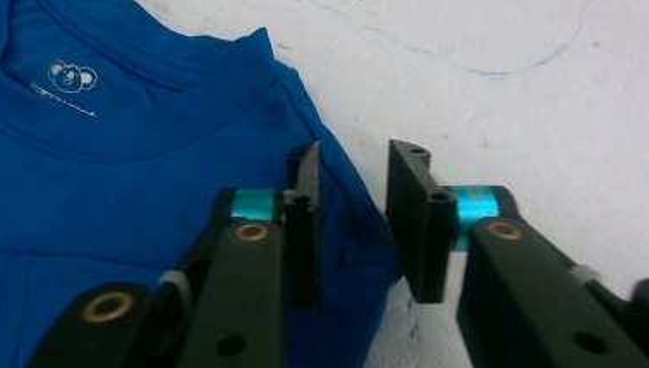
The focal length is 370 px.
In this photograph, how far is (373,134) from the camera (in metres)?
0.122

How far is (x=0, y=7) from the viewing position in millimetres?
141

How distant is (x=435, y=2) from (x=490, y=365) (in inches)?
5.13

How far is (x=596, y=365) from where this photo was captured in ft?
0.147

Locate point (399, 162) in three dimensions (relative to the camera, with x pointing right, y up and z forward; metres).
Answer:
(0.018, 0.005, 0.092)

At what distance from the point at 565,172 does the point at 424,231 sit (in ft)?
0.224

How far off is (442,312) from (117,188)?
0.332 feet

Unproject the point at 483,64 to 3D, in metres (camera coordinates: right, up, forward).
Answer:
(0.056, 0.042, 0.132)

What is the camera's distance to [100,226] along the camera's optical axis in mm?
109

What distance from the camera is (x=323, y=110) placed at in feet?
0.414

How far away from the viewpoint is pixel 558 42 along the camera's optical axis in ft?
0.444

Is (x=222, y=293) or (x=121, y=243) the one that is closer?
(x=222, y=293)

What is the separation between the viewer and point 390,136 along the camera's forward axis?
0.122 meters

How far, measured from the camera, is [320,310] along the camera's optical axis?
0.290ft

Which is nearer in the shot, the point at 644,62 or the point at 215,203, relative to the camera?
the point at 215,203

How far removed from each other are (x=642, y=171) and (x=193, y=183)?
137mm

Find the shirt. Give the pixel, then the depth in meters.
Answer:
(109, 169), 0.115 meters

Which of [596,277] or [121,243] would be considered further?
[121,243]
